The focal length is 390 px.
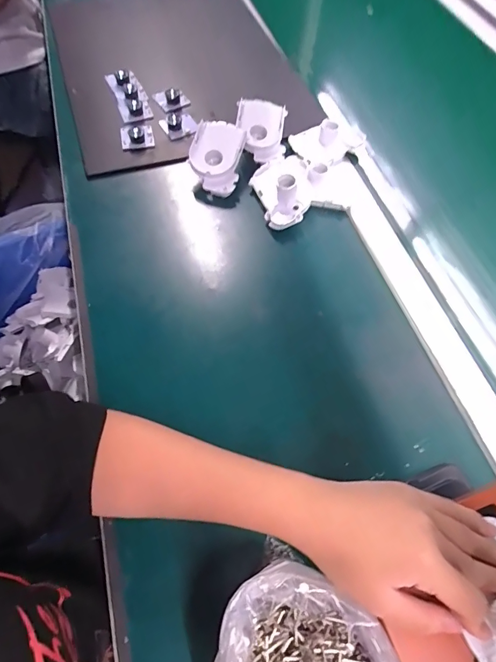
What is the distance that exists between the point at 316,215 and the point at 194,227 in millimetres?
154

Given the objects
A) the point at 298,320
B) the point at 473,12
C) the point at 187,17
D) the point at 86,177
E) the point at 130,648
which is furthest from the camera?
the point at 473,12

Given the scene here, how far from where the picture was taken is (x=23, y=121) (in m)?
0.925

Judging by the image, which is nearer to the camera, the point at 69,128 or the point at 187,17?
the point at 69,128

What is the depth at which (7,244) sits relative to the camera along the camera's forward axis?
635mm

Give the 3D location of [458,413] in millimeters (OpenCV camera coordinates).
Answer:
(219, 86, 408)

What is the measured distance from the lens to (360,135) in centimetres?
54.5

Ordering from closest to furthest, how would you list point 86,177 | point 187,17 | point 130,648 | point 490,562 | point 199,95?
point 490,562 < point 130,648 < point 86,177 < point 187,17 < point 199,95

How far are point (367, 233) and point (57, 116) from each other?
46.8 cm

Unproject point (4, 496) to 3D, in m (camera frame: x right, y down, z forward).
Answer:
(-0.146, 0.099, 0.234)

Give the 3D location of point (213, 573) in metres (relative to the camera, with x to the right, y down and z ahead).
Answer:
(-0.028, 0.197, 0.317)

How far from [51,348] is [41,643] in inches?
21.97

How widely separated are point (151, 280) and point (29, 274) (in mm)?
361

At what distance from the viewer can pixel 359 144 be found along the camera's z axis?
55.0 cm

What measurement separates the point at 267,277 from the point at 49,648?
1.224 ft

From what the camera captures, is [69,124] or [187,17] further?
[187,17]

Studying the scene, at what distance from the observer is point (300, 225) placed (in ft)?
1.594

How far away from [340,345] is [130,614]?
12.48 inches

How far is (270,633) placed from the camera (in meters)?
0.242

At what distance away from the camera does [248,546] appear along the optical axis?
0.323 meters

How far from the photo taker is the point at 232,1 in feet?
2.546

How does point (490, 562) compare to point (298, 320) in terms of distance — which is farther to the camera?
point (298, 320)

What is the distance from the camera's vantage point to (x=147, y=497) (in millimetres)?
304
